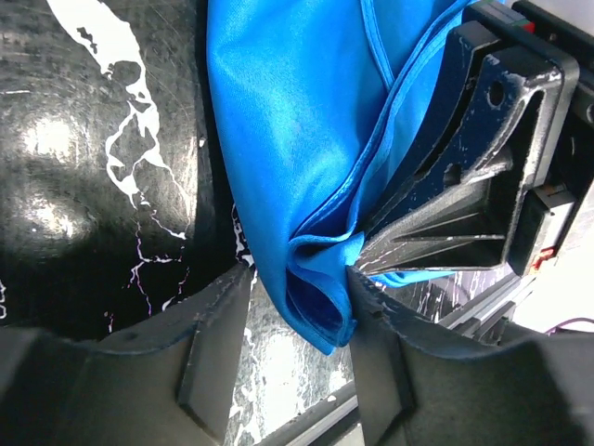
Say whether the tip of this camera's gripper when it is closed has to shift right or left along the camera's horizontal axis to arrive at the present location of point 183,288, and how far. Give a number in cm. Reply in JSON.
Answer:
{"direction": "left", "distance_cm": 4.1}

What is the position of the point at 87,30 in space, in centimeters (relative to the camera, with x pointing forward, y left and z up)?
(9.5, 5.6, 5.2)

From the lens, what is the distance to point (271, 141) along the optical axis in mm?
135

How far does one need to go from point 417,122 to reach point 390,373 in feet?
0.542

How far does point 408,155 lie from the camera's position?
16.5 cm

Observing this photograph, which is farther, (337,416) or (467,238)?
(337,416)

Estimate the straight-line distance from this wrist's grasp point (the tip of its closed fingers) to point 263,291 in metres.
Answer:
0.024

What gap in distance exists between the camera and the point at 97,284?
0.111m

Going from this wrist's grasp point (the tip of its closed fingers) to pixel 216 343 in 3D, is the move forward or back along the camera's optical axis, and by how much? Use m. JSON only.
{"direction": "back", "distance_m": 0.059}

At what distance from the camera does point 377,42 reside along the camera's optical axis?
17.7 centimetres

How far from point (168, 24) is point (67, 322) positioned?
0.311ft

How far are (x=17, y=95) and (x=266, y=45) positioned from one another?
8.0 cm

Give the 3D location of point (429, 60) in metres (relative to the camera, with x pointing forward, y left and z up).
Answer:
(0.204, -0.075, 0.094)

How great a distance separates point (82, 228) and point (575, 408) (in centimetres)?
11.4

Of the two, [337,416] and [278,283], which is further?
[337,416]

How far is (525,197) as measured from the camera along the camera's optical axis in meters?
0.131

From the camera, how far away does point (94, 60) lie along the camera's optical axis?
0.097 m

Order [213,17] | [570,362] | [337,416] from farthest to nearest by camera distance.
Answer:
1. [337,416]
2. [213,17]
3. [570,362]

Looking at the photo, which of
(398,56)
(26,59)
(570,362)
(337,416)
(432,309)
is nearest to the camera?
(570,362)

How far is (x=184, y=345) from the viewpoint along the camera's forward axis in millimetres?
68

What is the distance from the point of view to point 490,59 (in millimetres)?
114

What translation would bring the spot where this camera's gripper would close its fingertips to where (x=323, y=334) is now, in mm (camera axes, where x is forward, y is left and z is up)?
(-9, -12, -23)

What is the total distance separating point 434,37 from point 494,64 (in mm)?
105

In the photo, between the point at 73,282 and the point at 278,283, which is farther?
the point at 278,283

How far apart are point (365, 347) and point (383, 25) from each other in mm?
160

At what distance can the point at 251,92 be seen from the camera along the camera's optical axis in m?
0.126

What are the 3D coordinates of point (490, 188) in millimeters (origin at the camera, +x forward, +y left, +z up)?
(140, -75, 15)
